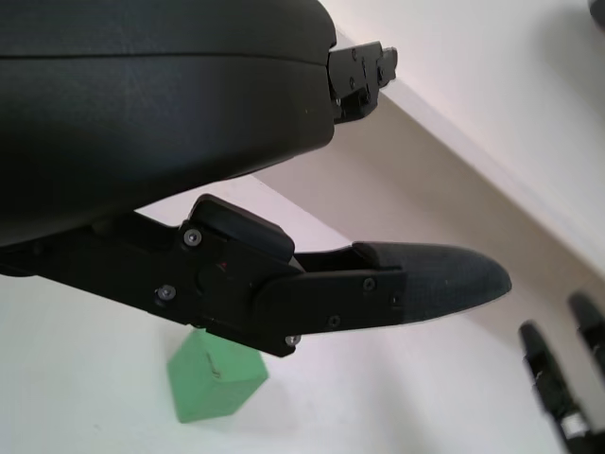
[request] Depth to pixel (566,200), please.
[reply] 59.2 cm.
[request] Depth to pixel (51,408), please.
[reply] 20.5 cm.
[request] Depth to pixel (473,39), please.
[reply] 47.8 cm.
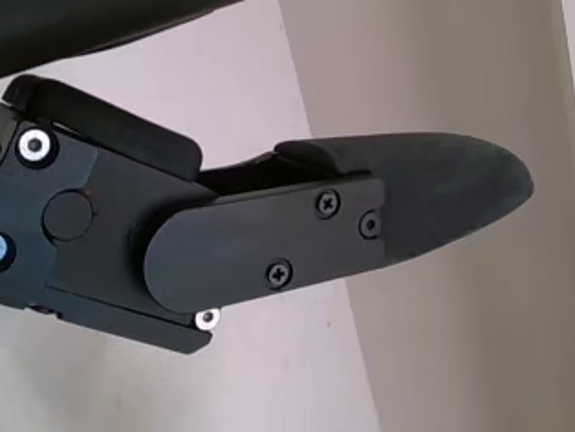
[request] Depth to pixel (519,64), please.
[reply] 54.3 cm.
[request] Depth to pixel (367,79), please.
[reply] 57.8 cm.
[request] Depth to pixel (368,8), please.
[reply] 55.4 cm.
